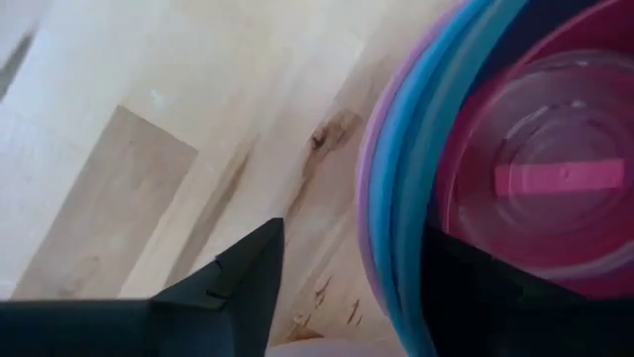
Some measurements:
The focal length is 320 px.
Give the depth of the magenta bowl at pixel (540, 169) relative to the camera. 5.4 inches.
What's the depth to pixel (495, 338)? 2.4 inches.
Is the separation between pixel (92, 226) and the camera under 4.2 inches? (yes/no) No.
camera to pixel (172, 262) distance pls 6.6 inches.
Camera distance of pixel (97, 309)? 1.3 inches.
